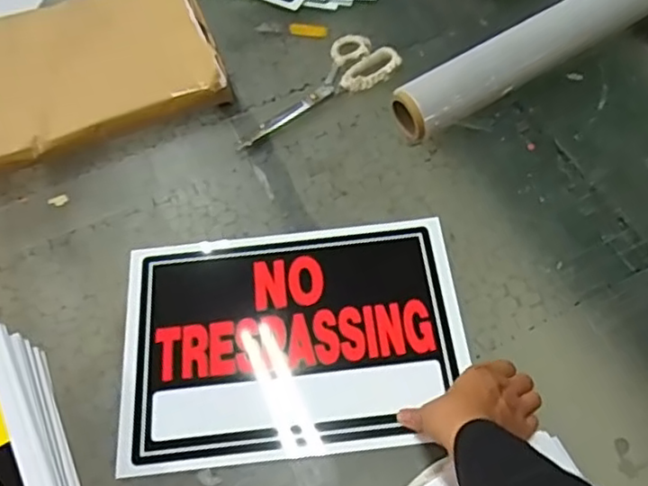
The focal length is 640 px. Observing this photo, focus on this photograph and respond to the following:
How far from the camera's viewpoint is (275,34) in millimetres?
935

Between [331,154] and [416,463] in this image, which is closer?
[416,463]

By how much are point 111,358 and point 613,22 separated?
781 millimetres

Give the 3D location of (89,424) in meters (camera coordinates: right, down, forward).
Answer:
(-0.232, 0.180, 0.640)

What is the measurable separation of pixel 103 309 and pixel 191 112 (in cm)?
29.4

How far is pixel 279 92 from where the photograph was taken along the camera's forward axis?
0.869 meters

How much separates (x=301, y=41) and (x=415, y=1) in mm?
192

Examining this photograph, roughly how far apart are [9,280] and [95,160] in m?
0.179

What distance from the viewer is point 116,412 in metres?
0.645

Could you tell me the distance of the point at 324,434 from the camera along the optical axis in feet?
2.040

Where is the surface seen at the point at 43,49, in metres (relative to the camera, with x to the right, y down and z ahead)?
(-0.380, -0.263, 0.878)

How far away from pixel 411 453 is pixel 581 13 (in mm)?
610

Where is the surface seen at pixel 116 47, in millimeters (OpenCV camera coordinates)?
(-278, -263, 866)

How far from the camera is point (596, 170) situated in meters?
0.785

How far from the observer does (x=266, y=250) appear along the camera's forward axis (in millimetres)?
736

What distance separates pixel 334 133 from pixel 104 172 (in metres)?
0.292

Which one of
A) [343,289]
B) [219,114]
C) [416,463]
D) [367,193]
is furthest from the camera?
[219,114]

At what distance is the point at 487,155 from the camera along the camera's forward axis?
0.803 meters

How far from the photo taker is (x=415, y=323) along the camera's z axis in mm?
679

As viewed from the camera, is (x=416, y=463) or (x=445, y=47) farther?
(x=445, y=47)

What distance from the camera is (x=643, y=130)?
0.801 m

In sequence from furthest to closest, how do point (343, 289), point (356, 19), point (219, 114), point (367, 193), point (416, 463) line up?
point (356, 19) > point (219, 114) > point (367, 193) > point (343, 289) > point (416, 463)

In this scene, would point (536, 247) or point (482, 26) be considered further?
point (482, 26)
